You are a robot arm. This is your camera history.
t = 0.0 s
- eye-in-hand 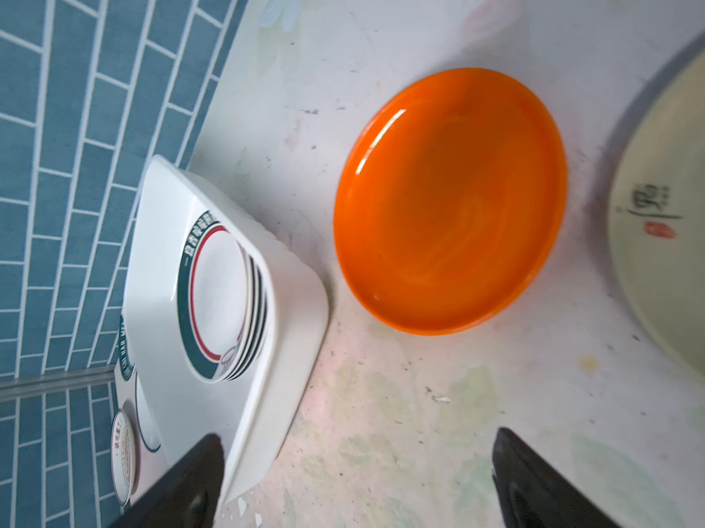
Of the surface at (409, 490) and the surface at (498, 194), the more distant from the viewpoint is the surface at (409, 490).
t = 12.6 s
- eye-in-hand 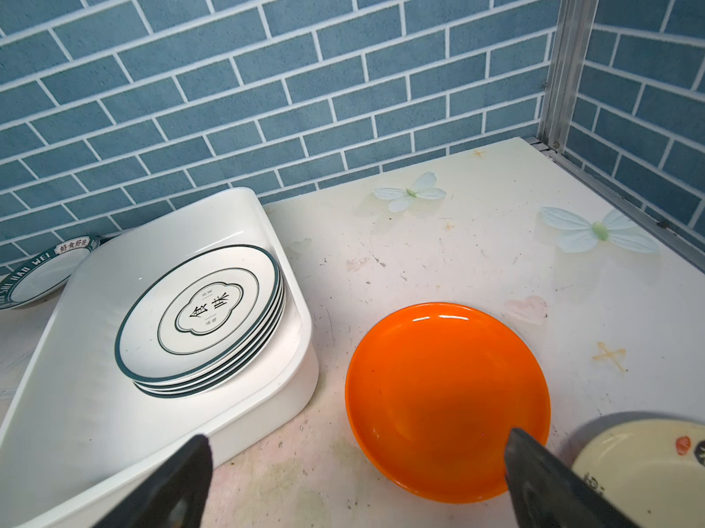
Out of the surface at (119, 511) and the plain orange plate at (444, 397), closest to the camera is the surface at (119, 511).
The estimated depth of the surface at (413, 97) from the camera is 49.9 cm.
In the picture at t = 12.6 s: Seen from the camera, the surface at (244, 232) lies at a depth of 47.5 cm.
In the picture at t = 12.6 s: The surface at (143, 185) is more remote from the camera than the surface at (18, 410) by 31.1 cm.
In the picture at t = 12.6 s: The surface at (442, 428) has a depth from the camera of 22.1 cm.
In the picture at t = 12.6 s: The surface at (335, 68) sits 46.7 cm from the camera.
